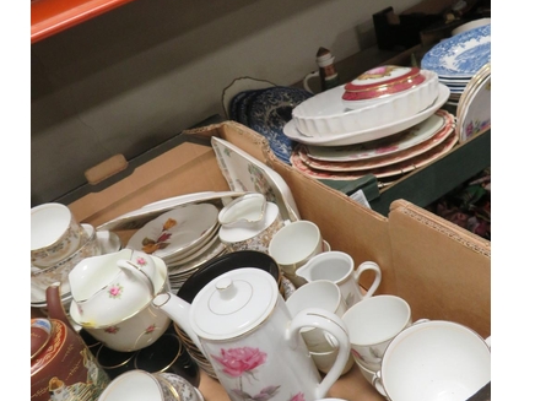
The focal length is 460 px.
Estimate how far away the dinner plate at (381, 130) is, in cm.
76.8
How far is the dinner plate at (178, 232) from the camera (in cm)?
87.2
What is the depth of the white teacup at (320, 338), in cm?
65.1
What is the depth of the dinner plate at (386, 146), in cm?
78.1
